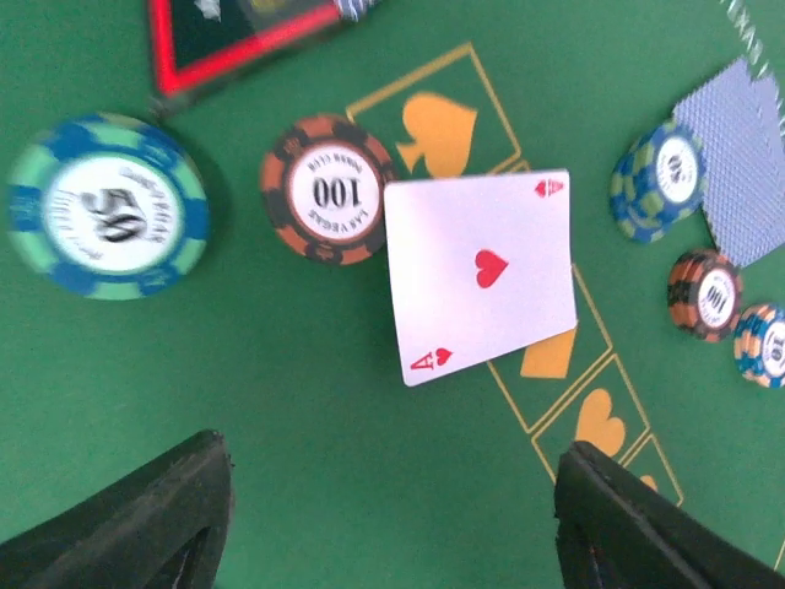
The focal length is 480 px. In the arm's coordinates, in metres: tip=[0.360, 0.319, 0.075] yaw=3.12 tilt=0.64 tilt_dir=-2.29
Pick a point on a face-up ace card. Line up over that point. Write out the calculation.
Face-up ace card: pixel (478, 244)
Spot straight below the gripper: (318, 409)
Offset right in the image: about 0.053 m
Offset up in the image: about 0.052 m
Image right, in the arm's axes = (cos(yaw), sin(yaw)) = (cos(3.12), sin(3.12)) = (-1.000, 0.022)
Image up, in the arm's axes = (-sin(yaw), cos(yaw)) = (-0.022, -1.000)
Move = offset right * image right + offset up * image up = 0.053 * (-1.000, 0.022) + 0.052 * (-0.022, -1.000) = (-0.054, -0.051) m
New position = tip + move = (0.360, 0.319) + (-0.054, -0.051) = (0.306, 0.268) m
Distance to move = sqrt((-0.054)^2 + (-0.051)^2) = 0.074 m
Lined up already (within 0.02 m)? 0.074 >= 0.02, so no
